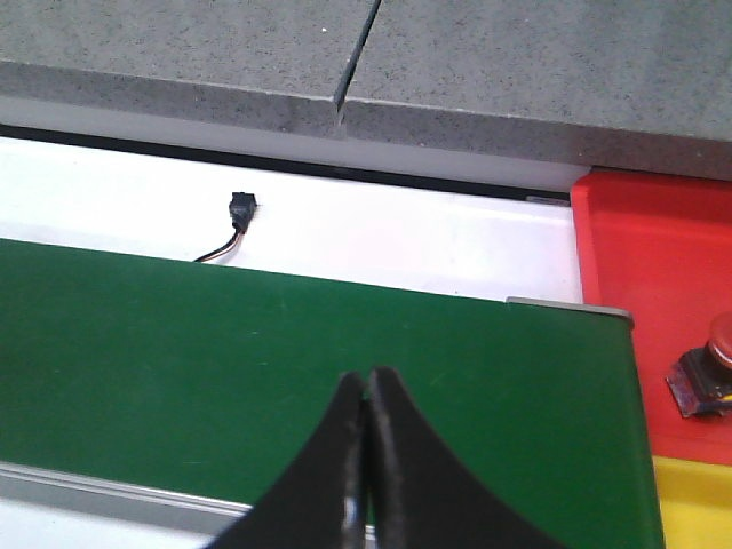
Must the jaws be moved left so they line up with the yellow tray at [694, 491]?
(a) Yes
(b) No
b
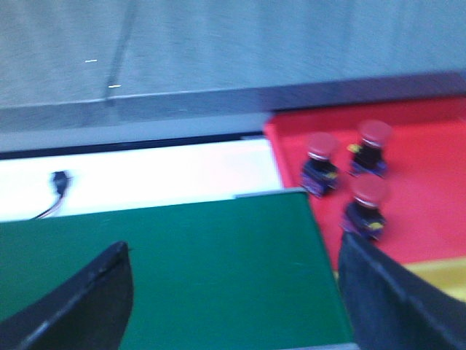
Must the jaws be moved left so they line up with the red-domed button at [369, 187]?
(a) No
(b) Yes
a
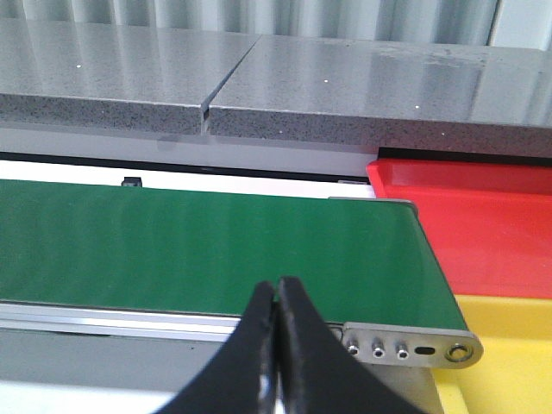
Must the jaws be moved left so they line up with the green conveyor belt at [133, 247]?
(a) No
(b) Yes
b
